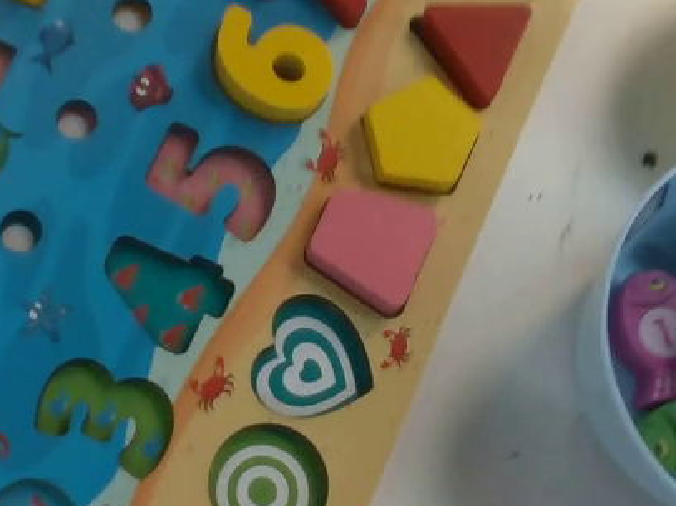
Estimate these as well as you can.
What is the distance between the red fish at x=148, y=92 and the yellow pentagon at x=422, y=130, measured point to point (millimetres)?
85 millimetres
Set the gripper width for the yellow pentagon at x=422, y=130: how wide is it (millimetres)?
34 millimetres
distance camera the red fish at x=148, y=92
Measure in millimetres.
312 millimetres
